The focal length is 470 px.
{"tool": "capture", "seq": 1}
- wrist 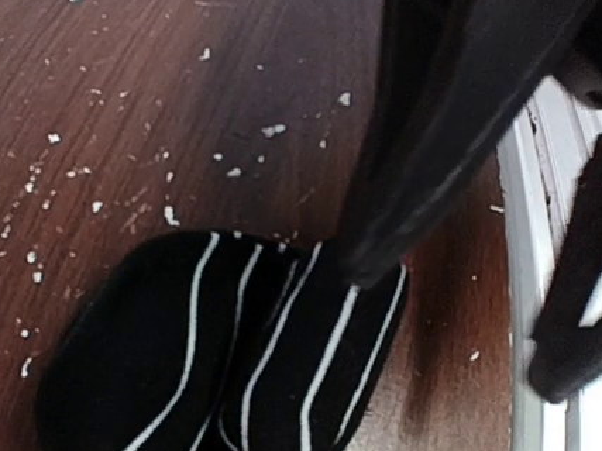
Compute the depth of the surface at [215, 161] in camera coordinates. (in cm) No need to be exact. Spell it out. fourteen centimetres
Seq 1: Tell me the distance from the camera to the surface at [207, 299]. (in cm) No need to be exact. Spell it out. eleven centimetres
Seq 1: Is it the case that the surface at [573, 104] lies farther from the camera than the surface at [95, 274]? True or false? true
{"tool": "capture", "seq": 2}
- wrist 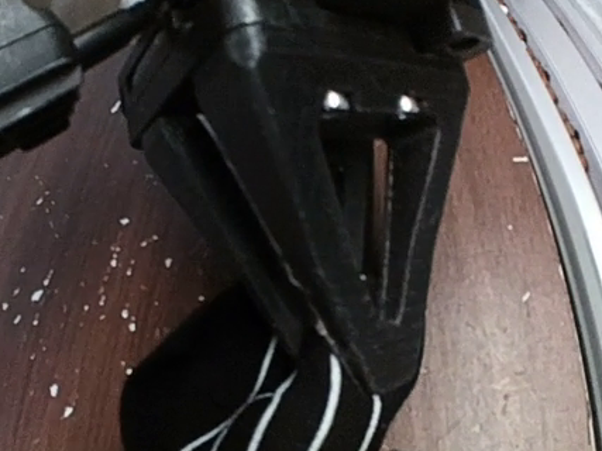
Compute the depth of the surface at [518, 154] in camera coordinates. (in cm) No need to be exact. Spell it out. seventeen centimetres
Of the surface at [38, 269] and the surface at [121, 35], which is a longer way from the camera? the surface at [38, 269]
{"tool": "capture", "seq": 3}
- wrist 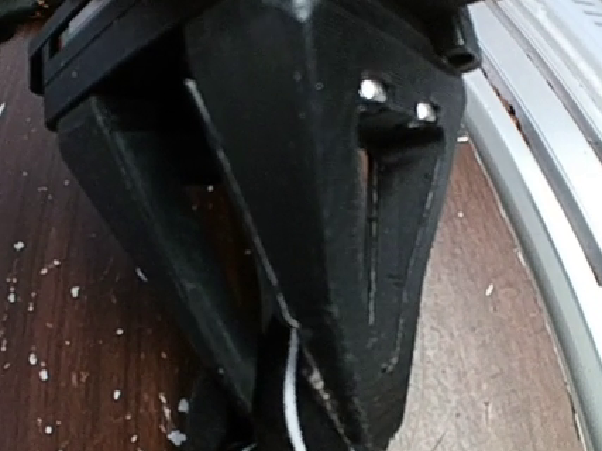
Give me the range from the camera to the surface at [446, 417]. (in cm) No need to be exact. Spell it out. eleven centimetres
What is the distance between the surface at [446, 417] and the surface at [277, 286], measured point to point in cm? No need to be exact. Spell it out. seven centimetres
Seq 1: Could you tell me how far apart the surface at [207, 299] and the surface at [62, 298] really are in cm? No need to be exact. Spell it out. four centimetres
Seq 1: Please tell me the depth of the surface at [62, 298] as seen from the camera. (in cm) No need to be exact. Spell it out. eleven centimetres
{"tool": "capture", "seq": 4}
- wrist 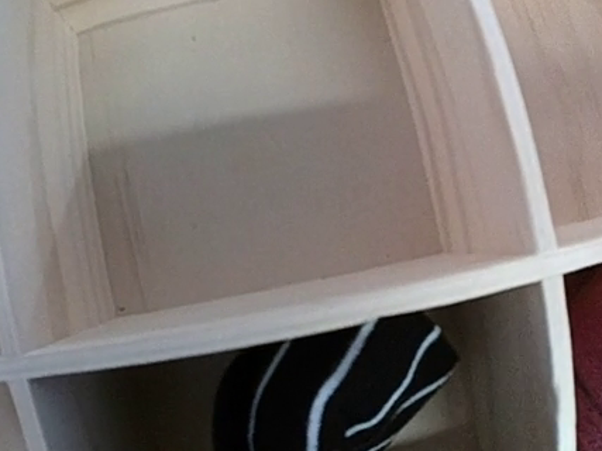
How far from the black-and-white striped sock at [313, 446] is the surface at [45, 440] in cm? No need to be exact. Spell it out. five centimetres
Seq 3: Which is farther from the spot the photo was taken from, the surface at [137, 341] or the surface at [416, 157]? the surface at [137, 341]
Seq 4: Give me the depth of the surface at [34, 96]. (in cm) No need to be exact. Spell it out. nine centimetres
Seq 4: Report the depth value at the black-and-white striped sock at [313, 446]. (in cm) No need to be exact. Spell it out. seven centimetres
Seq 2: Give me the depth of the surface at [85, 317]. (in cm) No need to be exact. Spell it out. fifteen centimetres
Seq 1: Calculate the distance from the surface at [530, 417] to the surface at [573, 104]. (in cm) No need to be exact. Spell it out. seventeen centimetres
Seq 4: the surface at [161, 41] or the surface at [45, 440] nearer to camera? the surface at [45, 440]
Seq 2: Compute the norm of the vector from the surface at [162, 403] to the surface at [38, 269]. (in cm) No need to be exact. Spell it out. nine centimetres
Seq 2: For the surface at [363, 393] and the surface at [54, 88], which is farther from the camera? the surface at [363, 393]
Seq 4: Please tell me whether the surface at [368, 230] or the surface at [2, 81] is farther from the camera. the surface at [368, 230]
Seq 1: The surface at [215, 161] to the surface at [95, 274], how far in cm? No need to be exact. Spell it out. five centimetres
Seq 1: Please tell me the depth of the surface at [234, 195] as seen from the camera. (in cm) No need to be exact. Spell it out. fourteen centimetres
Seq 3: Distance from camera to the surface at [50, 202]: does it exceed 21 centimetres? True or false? false
